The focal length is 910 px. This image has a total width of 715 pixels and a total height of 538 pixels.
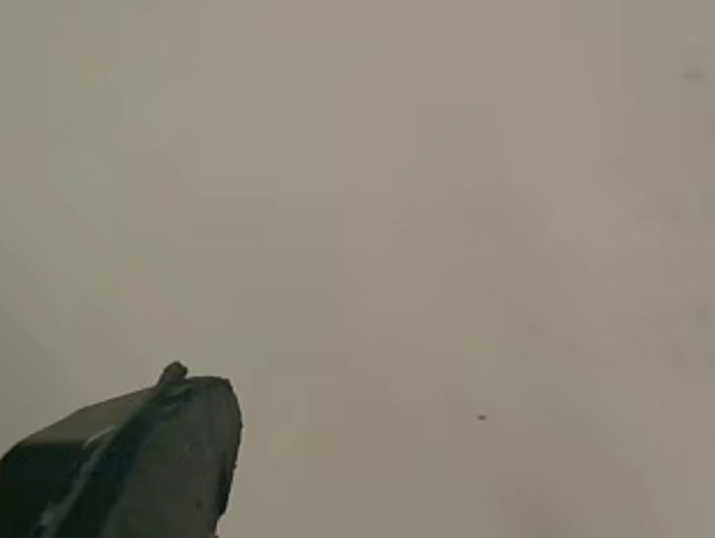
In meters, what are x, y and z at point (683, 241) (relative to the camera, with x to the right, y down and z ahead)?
(0.068, -0.006, 0.183)

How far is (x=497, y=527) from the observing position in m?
0.15

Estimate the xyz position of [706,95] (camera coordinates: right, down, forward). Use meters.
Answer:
(0.079, -0.040, 0.197)

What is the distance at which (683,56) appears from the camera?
0.20 m

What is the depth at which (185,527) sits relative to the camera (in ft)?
0.28

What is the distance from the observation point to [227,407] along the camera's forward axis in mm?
102

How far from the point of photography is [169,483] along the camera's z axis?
0.267 feet

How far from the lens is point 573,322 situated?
0.571ft

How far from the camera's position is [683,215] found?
185mm

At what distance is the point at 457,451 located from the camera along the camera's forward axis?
0.16 metres

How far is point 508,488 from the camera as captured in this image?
15.6 centimetres

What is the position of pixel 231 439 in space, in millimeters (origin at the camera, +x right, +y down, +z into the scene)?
(-14, 19, 104)
